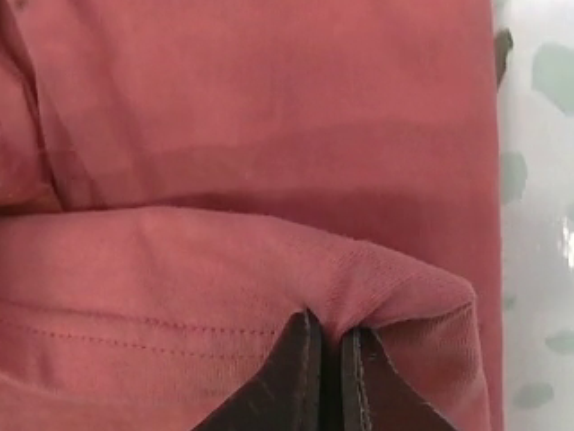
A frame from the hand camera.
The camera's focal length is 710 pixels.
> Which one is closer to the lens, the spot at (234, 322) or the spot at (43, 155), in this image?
The spot at (234, 322).
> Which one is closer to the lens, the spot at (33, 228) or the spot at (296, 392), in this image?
The spot at (296, 392).
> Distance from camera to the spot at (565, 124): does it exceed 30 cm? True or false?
False.
